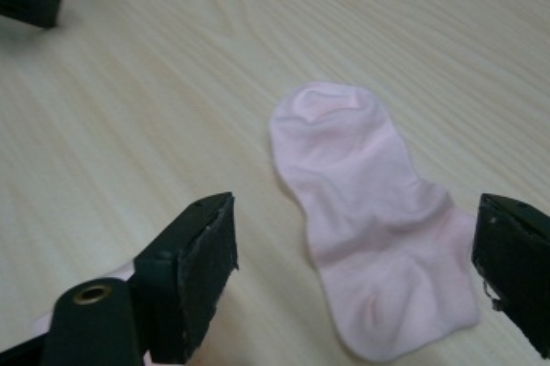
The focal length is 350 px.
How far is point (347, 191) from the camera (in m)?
0.205
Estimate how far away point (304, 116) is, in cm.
21.7
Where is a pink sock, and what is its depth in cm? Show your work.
Location: (389, 229)
Edge pixels: (334, 84), (431, 341)
Size in pixels = √((431 − 334)² + (341 − 84)²) = 275 px
True size ≈ 16.1 cm
Depth = focal length × true size / size in pixels = 350 × 16.1 / 275 = 20.5 cm
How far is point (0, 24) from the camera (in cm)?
25.9
